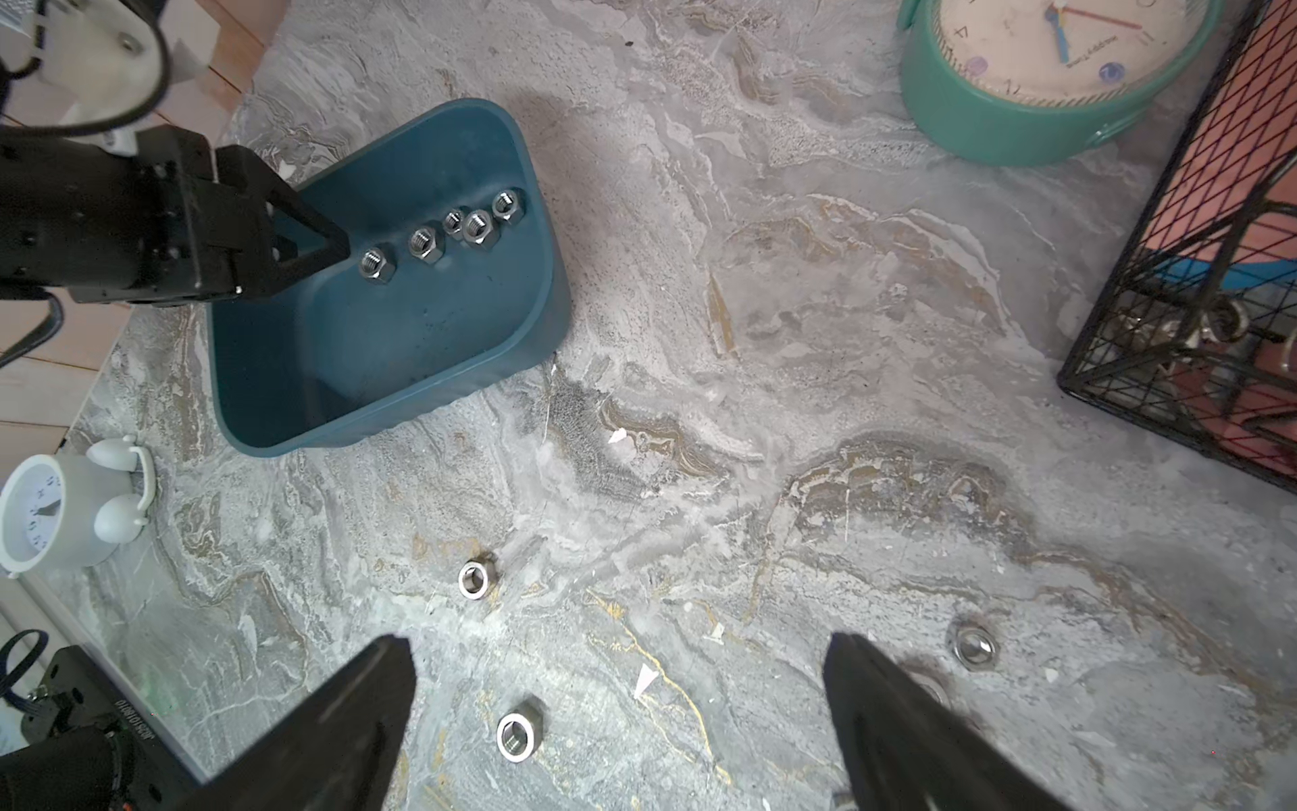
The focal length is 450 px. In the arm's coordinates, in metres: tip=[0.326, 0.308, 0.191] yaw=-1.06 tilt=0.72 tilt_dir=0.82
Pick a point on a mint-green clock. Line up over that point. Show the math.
Mint-green clock: pixel (1029, 80)
Going straight down, the gripper lands at: (704, 563)
Error right in the picture: about 0.176 m
Error up in the picture: about 0.229 m
Picture right, in the arm's axes = (cos(yaw), sin(yaw)) = (cos(-1.06), sin(-1.06)) = (0.489, -0.872)
Picture up, in the arm's axes = (-sin(yaw), cos(yaw)) = (0.872, 0.489)
Move = error right * picture right + error up * picture up = 0.176 * (0.489, -0.872) + 0.229 * (0.872, 0.489) = (0.286, -0.041) m
Target = tip + move = (0.326, 0.308) + (0.286, -0.041) = (0.612, 0.267) m
Length of the move = sqrt(0.286^2 + (-0.041)^2) = 0.289 m
Lined up before moving (within 0.02 m)? 0.289 >= 0.02, so no
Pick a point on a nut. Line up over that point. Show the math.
Nut: pixel (479, 226)
Going straight down, the gripper lands at: (704, 563)
Error right in the picture: about -0.156 m
Error up in the picture: about 0.218 m
Picture right, in the arm's axes = (cos(yaw), sin(yaw)) = (cos(-1.06), sin(-1.06)) = (0.489, -0.872)
Picture up, in the arm's axes = (-sin(yaw), cos(yaw)) = (0.872, 0.489)
Move = error right * picture right + error up * picture up = -0.156 * (0.489, -0.872) + 0.218 * (0.872, 0.489) = (0.114, 0.243) m
Target = tip + move = (0.326, 0.308) + (0.114, 0.243) = (0.440, 0.551) m
Length of the move = sqrt(0.114^2 + 0.243^2) = 0.268 m
Lined up before moving (within 0.02 m)? 0.268 >= 0.02, so no
